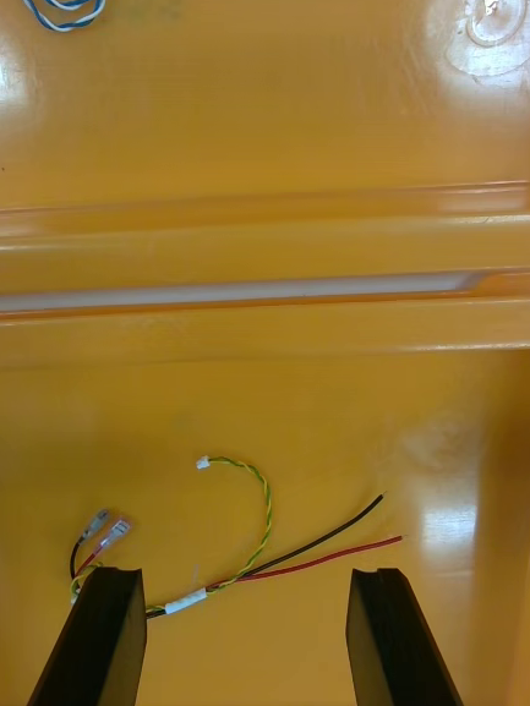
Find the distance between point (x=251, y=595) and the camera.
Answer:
24.2 centimeters.
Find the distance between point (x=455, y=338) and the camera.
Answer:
13.2 centimeters.
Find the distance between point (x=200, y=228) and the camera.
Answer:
12.2 centimeters.
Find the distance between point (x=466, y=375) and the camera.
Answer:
20.5 centimeters.
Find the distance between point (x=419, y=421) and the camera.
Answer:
21.2 centimeters.
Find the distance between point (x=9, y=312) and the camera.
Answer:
13.2 centimeters.
